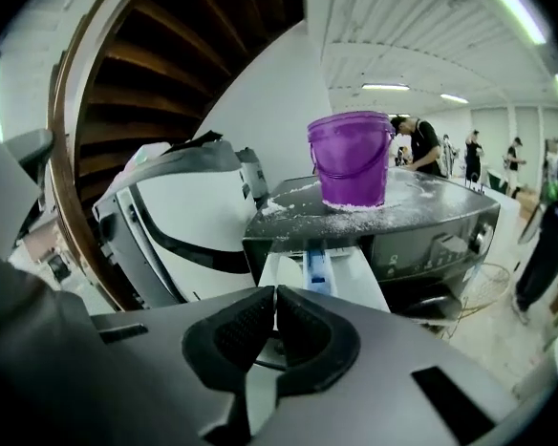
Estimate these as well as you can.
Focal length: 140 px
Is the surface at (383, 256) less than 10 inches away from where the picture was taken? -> Yes
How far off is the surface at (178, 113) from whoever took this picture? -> Somewhere near 37.2 inches.
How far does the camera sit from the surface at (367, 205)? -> About 9.7 inches from the camera.
